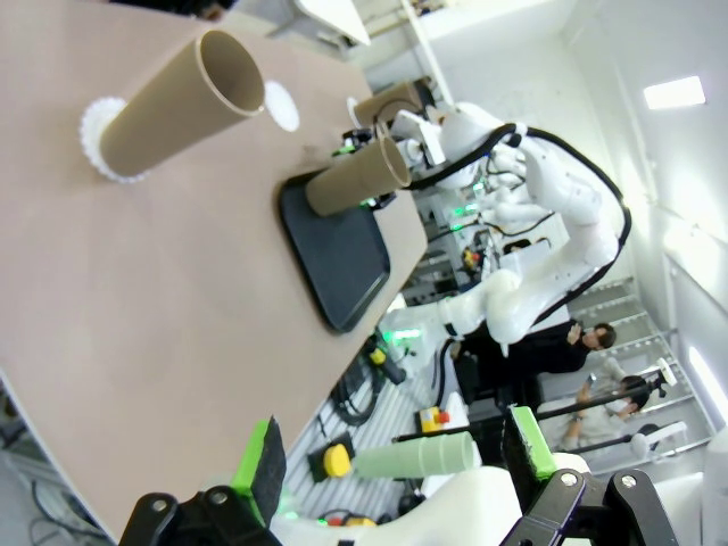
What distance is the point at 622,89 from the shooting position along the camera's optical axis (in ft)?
10.717

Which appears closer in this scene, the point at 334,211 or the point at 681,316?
the point at 334,211

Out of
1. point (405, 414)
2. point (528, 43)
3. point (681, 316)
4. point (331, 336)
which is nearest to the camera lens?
point (331, 336)

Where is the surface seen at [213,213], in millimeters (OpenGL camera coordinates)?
(-184, 77, -470)

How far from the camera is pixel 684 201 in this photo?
2.884 metres

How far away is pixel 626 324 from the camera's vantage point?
14.047ft

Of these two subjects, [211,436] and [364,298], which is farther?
[364,298]

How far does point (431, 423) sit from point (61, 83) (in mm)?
1217

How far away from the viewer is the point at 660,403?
2862 mm

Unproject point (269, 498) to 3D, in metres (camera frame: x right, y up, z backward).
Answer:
(-0.028, -0.064, -0.107)

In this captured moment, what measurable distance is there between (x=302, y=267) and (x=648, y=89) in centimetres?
365.0

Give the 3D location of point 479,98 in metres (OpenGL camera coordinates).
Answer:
(1.319, 2.106, -4.441)

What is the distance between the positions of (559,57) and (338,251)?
4708 millimetres

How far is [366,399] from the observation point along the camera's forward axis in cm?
98.2

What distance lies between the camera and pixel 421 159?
731 mm

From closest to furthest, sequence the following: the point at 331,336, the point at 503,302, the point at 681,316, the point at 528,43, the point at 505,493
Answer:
1. the point at 505,493
2. the point at 331,336
3. the point at 503,302
4. the point at 681,316
5. the point at 528,43

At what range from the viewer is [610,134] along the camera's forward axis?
13.076 ft

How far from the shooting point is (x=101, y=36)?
34.0cm

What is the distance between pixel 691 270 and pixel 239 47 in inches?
163.98

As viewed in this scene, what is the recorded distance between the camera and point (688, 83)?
6.778ft

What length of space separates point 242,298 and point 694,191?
3714mm

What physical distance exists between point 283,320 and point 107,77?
376 mm

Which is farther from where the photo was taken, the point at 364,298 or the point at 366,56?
the point at 366,56
